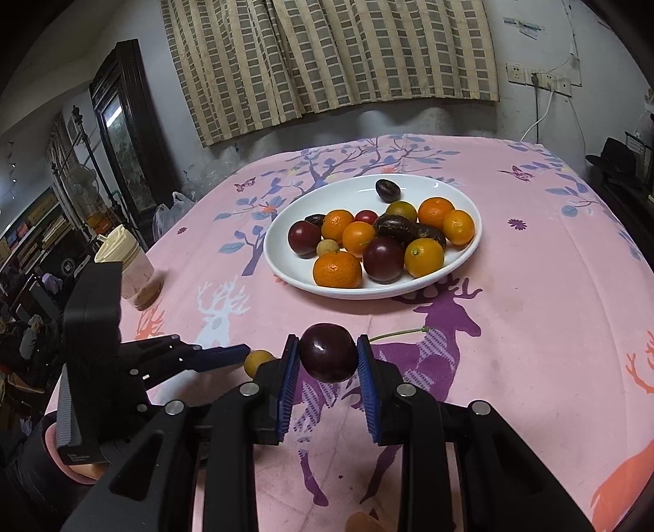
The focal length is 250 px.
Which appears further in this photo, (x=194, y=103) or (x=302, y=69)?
(x=194, y=103)

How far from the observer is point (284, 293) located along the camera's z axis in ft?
0.87

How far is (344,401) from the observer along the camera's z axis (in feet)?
0.56

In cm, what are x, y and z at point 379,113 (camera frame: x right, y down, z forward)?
(21.5, -69.2, 87.9)

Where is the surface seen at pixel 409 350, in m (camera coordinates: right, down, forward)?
(0.063, 0.055, 0.182)

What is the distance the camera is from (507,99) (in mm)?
626

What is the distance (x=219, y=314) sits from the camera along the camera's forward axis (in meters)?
0.27

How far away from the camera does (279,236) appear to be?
0.31m

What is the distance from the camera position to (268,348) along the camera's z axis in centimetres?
21.9

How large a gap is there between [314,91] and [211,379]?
96.2 cm

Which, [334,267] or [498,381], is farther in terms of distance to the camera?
[334,267]

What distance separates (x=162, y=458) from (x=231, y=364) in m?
0.17

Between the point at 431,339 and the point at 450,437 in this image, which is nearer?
the point at 450,437

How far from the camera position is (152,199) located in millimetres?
1312

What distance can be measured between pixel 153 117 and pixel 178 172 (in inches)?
17.86

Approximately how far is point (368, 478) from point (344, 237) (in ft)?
0.72

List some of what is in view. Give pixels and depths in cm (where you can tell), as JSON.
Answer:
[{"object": "green stem", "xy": [399, 334], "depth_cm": 19.7}, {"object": "small yellow-brown fruit", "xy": [258, 361]}, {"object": "lidded plastic cup", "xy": [129, 270], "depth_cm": 28.3}, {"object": "white plate", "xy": [458, 196], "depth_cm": 27.7}, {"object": "dark cherry", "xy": [328, 352], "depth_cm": 11.1}]

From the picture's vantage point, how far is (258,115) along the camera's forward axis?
87.3cm
